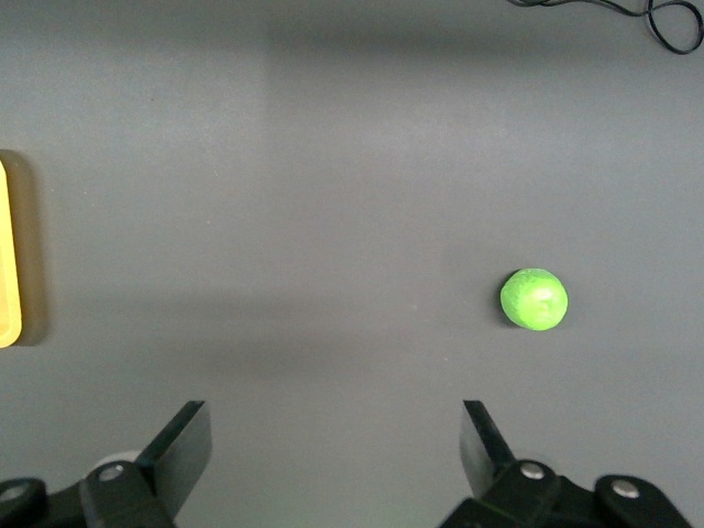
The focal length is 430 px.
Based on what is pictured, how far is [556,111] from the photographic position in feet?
1.713

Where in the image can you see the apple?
(534,297)

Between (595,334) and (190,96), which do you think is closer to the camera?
(190,96)

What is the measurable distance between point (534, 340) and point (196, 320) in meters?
0.459

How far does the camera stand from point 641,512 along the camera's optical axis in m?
0.088

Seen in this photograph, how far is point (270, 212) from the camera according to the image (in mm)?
550

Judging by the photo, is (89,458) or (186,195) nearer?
(186,195)

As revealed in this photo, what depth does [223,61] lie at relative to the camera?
51.9 cm

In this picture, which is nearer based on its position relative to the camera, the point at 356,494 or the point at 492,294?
the point at 492,294

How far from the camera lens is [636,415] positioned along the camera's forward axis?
0.590m

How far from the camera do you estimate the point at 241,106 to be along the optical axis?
1.731 feet

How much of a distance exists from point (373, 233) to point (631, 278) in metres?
0.346

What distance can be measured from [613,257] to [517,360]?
18.3 cm

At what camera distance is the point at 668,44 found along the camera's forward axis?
19.84 inches

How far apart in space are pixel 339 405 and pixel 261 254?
23.6 centimetres

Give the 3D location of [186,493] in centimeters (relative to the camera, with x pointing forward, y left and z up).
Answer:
(13.2, 5.3, -7.1)

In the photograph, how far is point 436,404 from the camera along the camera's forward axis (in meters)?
0.592

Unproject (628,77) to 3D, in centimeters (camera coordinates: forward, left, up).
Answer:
(51.4, -33.4, 23.0)
